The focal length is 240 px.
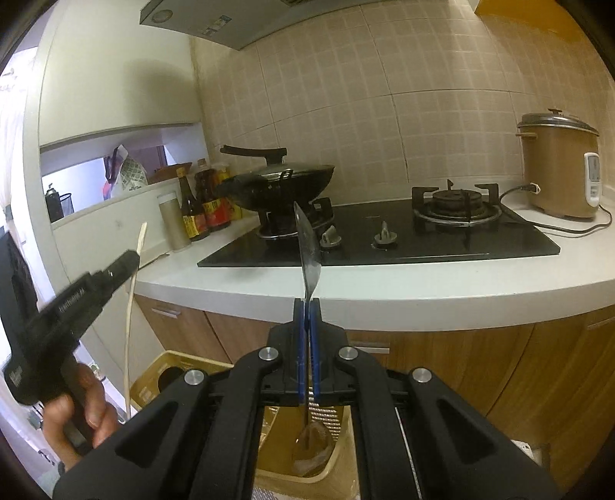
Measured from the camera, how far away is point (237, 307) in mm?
369

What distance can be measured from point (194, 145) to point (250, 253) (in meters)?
0.787

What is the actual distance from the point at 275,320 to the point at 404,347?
0.194 metres

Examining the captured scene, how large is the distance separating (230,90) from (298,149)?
43.0 cm

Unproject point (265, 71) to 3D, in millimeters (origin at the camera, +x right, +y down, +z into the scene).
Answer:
(-164, -702, 728)

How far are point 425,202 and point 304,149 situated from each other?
502 millimetres

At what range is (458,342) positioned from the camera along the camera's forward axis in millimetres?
256

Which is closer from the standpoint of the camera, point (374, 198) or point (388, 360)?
point (388, 360)

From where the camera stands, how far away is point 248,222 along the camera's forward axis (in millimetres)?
864

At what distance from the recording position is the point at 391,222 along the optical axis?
48.8 cm

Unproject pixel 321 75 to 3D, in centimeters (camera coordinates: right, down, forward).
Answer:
(5.3, -61.9, 67.1)

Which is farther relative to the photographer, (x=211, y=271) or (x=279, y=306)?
(x=211, y=271)

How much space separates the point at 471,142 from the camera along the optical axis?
1.889 ft

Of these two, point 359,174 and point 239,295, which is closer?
point 239,295

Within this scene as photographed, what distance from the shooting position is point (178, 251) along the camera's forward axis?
704 millimetres

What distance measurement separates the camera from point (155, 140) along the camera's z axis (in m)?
0.891

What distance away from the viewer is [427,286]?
0.256m
